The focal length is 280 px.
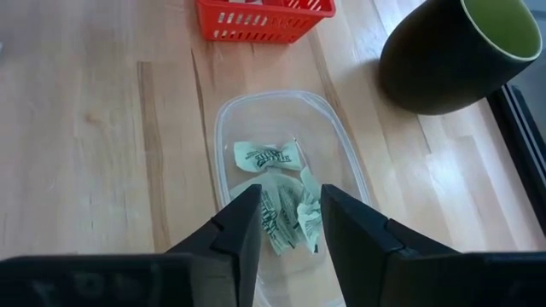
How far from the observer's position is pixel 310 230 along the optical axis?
0.669 feet

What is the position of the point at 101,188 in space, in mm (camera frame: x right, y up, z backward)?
(-114, -24, -185)

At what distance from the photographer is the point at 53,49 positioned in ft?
0.66

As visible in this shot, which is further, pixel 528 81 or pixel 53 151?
pixel 528 81

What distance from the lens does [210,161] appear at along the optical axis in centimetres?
21.4

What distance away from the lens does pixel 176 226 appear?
193 millimetres

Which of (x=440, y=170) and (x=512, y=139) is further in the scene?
(x=512, y=139)

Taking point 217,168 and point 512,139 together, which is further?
point 512,139

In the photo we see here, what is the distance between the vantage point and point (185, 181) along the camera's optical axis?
20.4 cm

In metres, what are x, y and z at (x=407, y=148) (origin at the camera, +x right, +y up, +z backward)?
(0.139, 0.004, -0.283)

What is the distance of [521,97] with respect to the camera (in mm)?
353

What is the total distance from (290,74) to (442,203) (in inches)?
7.78

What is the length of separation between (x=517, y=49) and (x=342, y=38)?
5.92 inches

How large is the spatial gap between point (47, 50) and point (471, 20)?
306 mm

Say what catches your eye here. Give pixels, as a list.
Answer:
- clear tub (231, 120)

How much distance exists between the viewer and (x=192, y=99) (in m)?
0.22

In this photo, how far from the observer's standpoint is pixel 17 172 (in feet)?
0.56

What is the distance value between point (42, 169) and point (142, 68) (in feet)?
0.32
